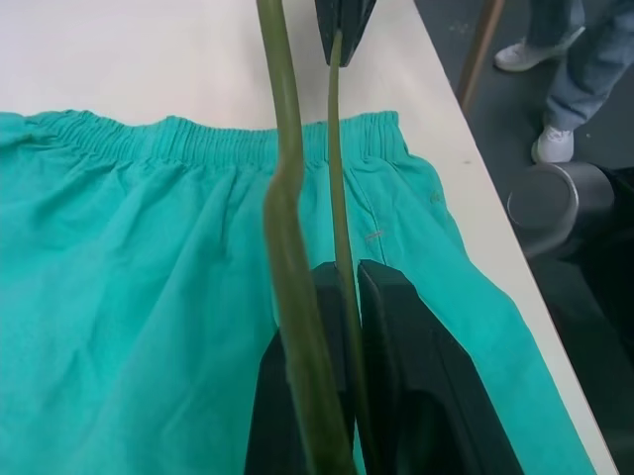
Camera-to-point at (197,266) range? I need it in centimetres.
18.2
Given the point at (252,75) and the shorts at (150,298), return the one farther from the camera.
point at (252,75)
Are the camera and the point at (433,142) more than 10 cm apart?
Yes
Hey, which is nearer the camera, the point at (204,274) or the point at (139,407)?
point at (139,407)
Report the depth value at the point at (187,345). I need it in centimetres.
16.2
From where this photo was taken, how far away is the point at (52,251)? I need it in centimetres.
19.4
Length of the straight line joining the shorts at (150,298) and the point at (187,345)? I need it in centimetres.
3.2
From the point at (197,266), how far is the point at (252,75)? I need it in centimetres.
16.5
